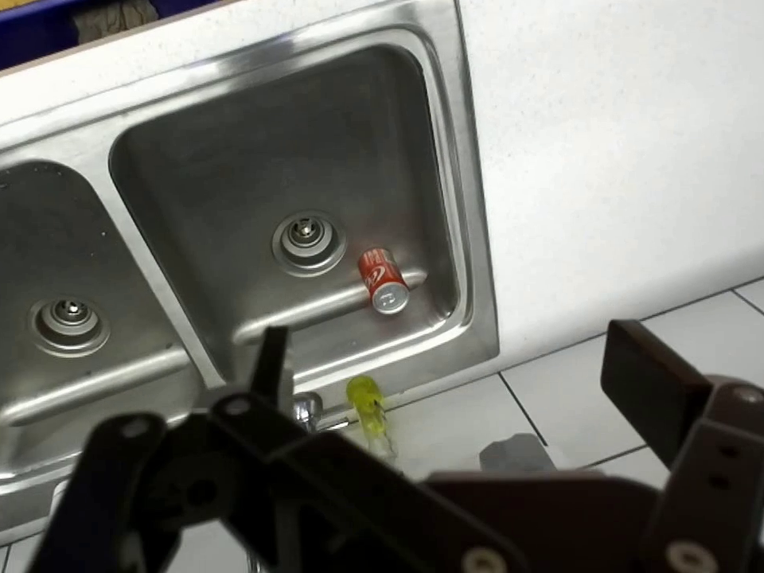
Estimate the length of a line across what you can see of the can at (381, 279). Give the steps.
Real size ≈ 10.7 cm
Edges: (367, 250), (397, 312)
Apparent size = sqrt((397 - 367)^2 + (312 - 250)^2) = 69 px
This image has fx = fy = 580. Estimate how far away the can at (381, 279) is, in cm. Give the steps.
Depth = focal length * real size / apparent size = 580 * 10.7 / 69 = 89.9 cm
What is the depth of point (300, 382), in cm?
86.1
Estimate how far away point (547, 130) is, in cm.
70.4
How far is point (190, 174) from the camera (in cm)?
76.6
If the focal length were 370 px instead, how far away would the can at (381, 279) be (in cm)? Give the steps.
Depth = focal length * real size / apparent size = 370 * 10.7 / 69 = 57.4 cm
